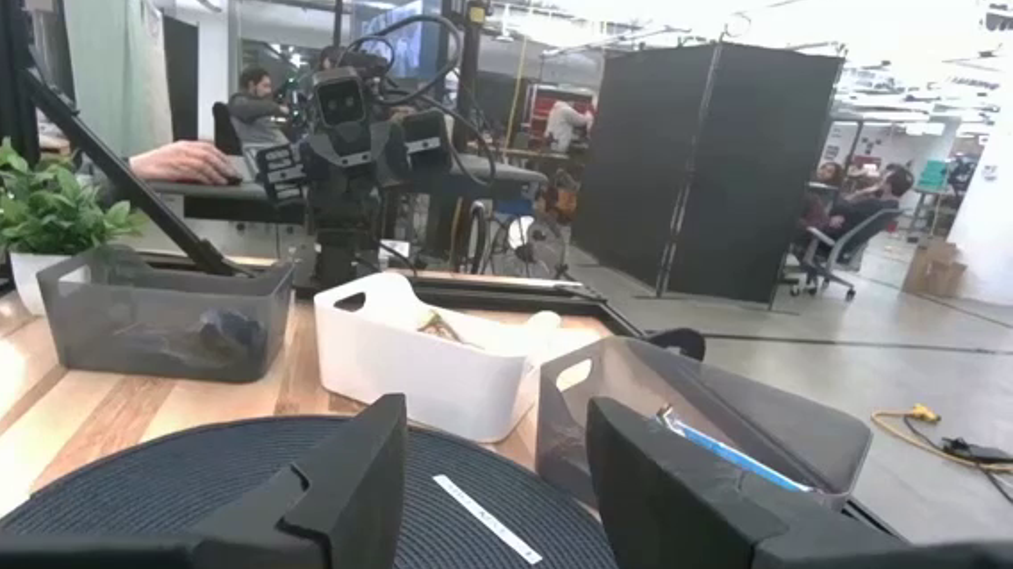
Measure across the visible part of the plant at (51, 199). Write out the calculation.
True size ≈ 9.1 cm
Opposite edges: (41, 253), (60, 160)
Size in pixels = √((60 - 41)² + (253 - 160)²) = 95 px
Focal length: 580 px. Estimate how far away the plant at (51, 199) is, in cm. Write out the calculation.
Distance from the camera = focal length × true size / size in pixels = 580 × 9.1 / 95 = 55.6 cm
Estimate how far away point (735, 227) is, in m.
3.77
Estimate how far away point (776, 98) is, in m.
3.52
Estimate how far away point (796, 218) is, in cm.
374.2
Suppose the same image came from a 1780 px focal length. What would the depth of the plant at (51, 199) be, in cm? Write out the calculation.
Distance from the camera = focal length × true size / size in pixels = 1780 × 9.1 / 95 = 170.5 cm
